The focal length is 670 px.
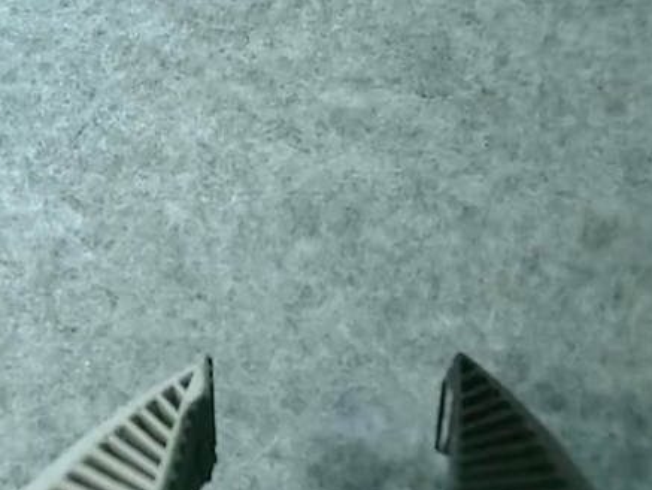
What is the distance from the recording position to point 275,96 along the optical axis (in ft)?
0.645

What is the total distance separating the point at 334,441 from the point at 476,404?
50mm

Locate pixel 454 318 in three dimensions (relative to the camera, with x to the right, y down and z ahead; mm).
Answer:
(31, 18, 166)

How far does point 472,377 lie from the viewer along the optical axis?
0.407ft

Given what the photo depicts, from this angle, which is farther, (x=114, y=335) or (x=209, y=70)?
(x=209, y=70)

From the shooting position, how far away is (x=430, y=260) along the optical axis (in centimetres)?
17.2

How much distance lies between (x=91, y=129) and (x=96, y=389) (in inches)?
3.10

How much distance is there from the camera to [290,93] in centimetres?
19.7

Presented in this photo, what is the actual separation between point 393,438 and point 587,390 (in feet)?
0.149

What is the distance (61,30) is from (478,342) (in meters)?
0.161

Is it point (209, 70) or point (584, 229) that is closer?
point (584, 229)

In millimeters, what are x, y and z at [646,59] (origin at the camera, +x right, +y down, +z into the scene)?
(86, -50, 189)

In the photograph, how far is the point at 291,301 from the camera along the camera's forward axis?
171mm

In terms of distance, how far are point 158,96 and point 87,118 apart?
0.89 inches

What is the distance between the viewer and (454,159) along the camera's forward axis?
0.600 feet

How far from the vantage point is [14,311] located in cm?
17.7

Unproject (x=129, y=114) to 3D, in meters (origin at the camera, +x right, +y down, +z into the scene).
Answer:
(-0.059, -0.039, 0.199)

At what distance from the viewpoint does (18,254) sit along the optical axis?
18.4cm

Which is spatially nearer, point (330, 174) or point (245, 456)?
point (245, 456)

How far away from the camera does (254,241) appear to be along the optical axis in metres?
0.179
